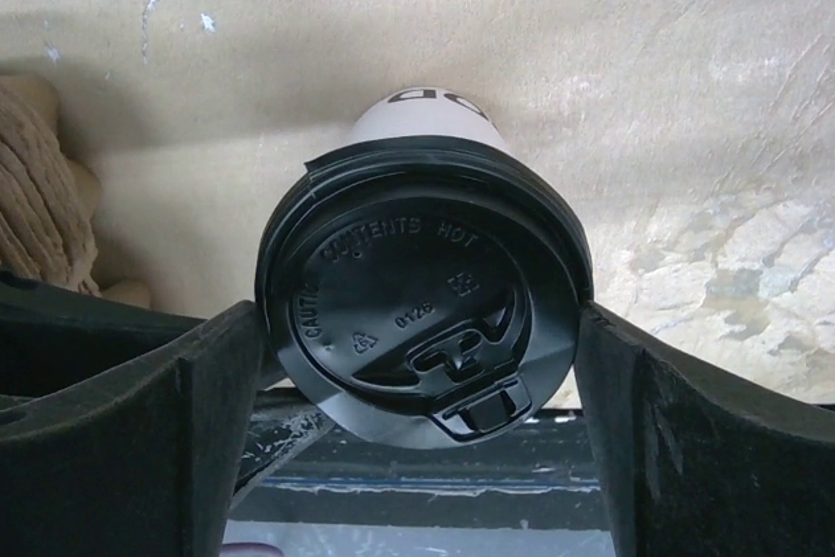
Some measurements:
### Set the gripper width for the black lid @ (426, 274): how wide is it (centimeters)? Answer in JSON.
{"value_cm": 8.3}

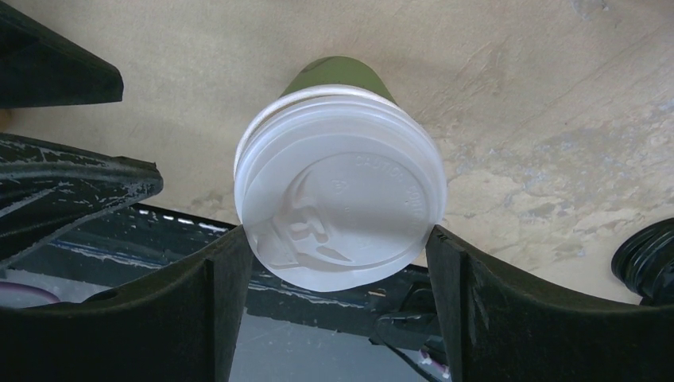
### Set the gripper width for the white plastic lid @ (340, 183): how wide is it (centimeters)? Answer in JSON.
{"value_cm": 7.9}

